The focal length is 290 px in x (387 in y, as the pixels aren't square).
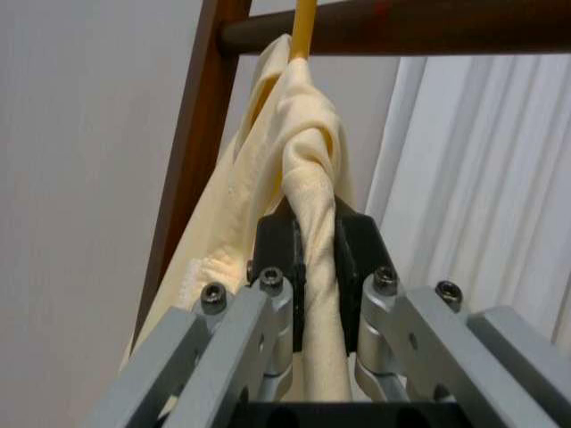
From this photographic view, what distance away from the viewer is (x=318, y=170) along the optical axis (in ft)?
0.397

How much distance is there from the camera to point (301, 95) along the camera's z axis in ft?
0.451

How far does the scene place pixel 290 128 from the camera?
13.1 centimetres

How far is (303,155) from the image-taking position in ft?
0.413
